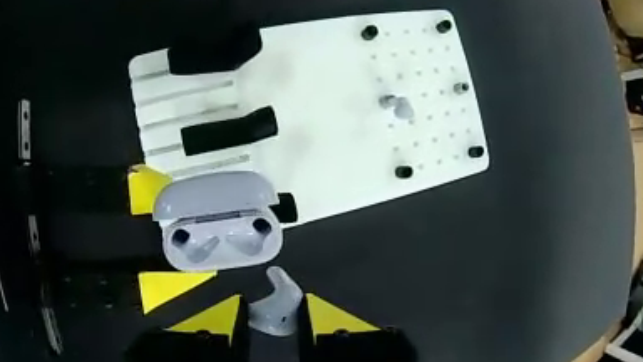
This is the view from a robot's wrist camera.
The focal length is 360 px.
What gripper opening do I need for the open case?
1. 74 mm 2. 47 mm
=> 2
Along the viewing direction, how far away is the open case?
1. 31 mm 2. 140 mm 3. 66 mm
=> 2
